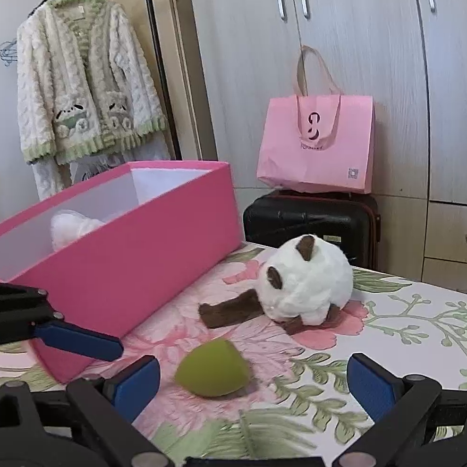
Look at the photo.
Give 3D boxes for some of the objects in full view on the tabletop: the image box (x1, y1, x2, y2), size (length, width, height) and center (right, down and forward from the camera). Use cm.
- green plush toy: [175, 339, 251, 398]; [5.4, 2.5, 3.4]; [-1.6, 10.0, 23.5] cm

